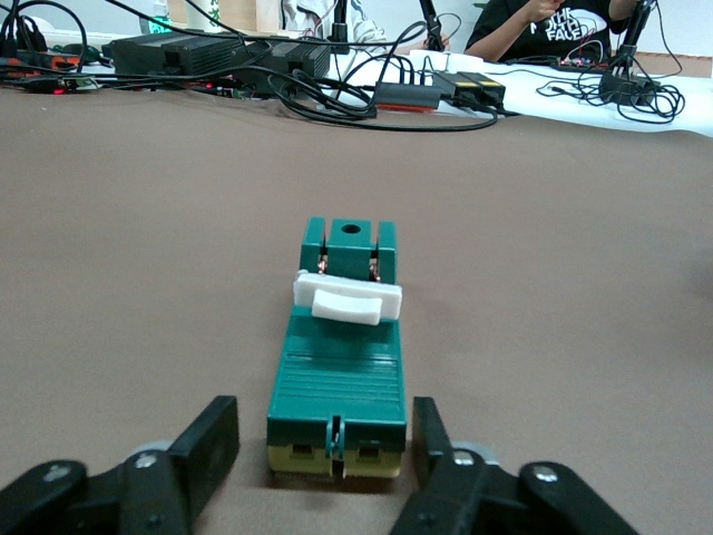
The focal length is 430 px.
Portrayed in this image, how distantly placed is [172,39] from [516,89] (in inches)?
23.57

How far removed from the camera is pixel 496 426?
0.166 metres

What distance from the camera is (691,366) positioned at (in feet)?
0.651

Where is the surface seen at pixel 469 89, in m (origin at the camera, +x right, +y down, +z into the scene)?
(0.168, -0.280, 0.658)

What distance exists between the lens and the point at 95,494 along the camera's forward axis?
0.337 feet

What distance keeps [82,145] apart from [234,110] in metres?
0.191

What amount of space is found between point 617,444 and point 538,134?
1.491ft

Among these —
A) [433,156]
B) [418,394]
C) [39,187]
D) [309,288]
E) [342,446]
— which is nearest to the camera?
[342,446]

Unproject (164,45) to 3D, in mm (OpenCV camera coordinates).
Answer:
(-290, -337, 635)

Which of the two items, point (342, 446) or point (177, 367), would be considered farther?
point (177, 367)

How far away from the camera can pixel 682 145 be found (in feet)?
1.708

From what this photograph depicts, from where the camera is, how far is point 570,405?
6.93 inches

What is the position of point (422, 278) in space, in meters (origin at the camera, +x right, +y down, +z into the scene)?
(0.036, 0.003, 0.249)

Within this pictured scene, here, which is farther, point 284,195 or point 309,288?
point 284,195

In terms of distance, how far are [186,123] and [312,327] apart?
0.414 metres

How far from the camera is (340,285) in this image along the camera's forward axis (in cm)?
15.1

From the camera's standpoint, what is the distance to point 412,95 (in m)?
0.616

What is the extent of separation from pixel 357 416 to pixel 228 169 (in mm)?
300

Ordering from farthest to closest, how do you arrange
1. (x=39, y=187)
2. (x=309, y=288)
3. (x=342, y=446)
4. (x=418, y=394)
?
(x=39, y=187)
(x=418, y=394)
(x=309, y=288)
(x=342, y=446)

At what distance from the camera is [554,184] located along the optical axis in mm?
388

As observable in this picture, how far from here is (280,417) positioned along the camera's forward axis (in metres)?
0.130

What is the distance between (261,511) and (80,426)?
0.076 m
